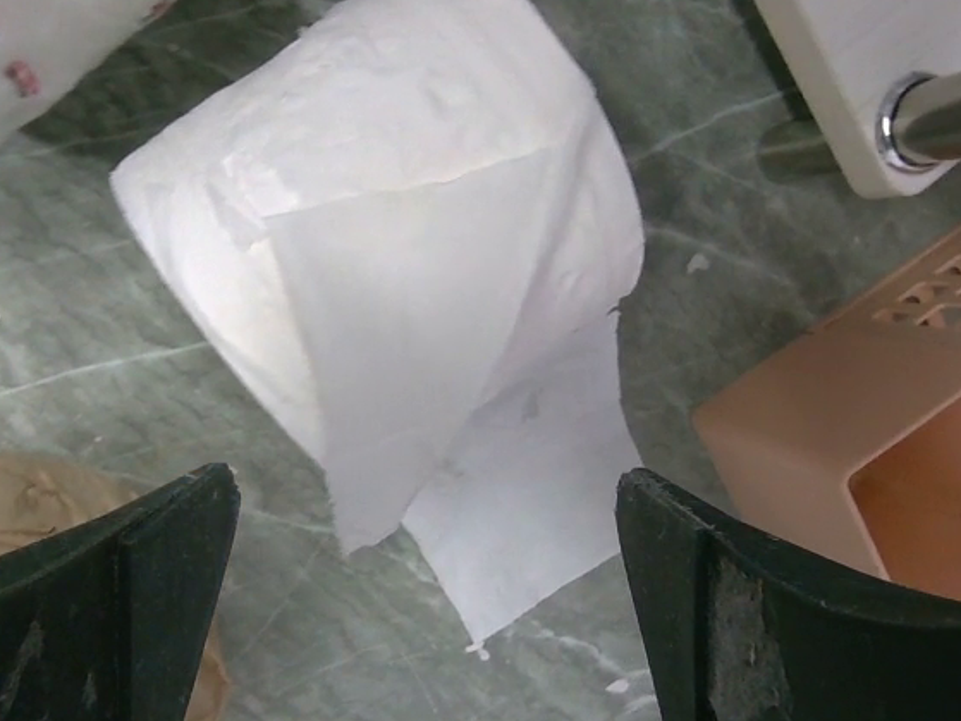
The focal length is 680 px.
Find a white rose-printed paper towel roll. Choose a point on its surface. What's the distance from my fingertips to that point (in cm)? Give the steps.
Where the fingertips would meet: at (437, 472), depth ≈ 14.9 cm
White rose-printed paper towel roll: at (394, 221), depth ≈ 14.3 cm
Ahead = object depth − fingertip depth = 14.3 − 14.9 = -0.6 cm
Right of the fingertips ≈ -0.9 cm
Down from the fingertips ≈ -5.4 cm
Total distance = √(ahead² + right² + down²) = √((-0.6)² + (-0.9)² + (-5.4)²) = 5.5 cm
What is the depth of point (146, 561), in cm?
10.7
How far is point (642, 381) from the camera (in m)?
0.28
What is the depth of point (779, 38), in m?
0.21
